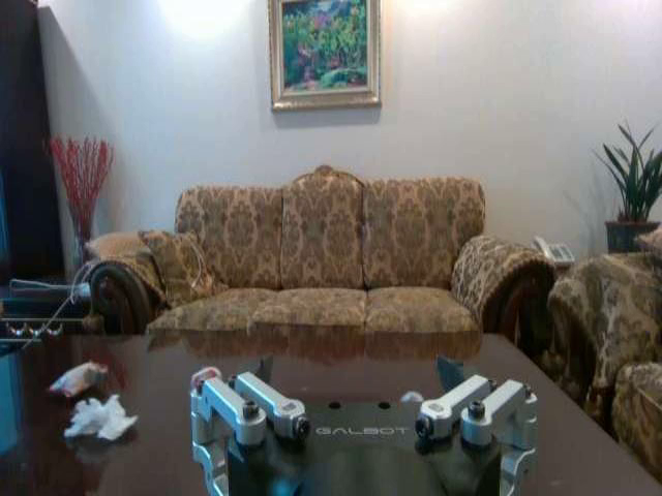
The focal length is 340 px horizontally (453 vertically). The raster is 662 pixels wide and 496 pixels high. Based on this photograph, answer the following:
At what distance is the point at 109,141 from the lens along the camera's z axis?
2630mm

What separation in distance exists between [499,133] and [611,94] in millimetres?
741

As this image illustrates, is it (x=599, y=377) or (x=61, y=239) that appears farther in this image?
(x=61, y=239)

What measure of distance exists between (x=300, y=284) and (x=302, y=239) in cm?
22.4

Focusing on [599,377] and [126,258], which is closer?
[599,377]

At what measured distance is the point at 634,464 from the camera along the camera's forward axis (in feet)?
1.885

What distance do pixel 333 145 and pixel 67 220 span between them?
7.348 feet

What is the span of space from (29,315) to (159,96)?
140.3 cm

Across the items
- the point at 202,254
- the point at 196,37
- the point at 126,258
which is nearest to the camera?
the point at 126,258

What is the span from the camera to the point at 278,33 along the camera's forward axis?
241.6 cm

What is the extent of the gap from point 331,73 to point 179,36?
1175 millimetres

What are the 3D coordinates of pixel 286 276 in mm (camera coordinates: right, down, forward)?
(-315, 112, 2198)

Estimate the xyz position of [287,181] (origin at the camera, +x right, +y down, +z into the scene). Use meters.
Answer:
(-0.353, -0.403, 2.511)

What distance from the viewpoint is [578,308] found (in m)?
1.253

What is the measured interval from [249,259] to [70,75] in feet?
6.229

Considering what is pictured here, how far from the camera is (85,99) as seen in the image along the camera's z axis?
262.4 centimetres

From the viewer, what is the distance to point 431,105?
2366 mm

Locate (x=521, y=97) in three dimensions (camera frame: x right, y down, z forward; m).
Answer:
(1.287, -0.803, 2.298)

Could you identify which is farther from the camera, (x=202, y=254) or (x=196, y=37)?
(x=196, y=37)

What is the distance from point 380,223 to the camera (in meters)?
2.145

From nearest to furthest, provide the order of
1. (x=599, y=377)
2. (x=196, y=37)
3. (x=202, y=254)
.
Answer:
(x=599, y=377), (x=202, y=254), (x=196, y=37)

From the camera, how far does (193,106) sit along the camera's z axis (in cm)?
254.3

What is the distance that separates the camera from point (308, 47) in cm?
240.9
